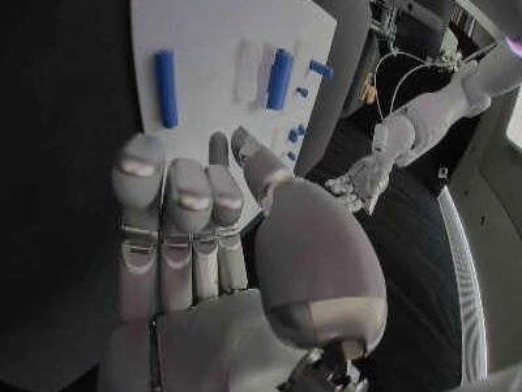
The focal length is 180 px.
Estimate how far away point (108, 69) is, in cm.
9.0
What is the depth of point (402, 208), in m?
1.438
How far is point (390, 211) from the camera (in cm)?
136.9
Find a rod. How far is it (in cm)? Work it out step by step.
Pixel: (166, 88)
Edges: (162, 50), (168, 128)
Span in the image = √((168 - 162)² + (128 - 50)²) = 78 px
Actual span ≈ 4.9 cm
Distance from the camera = focal length · actual span / span in the image = 180 · 4.9 / 78 = 11.3 cm
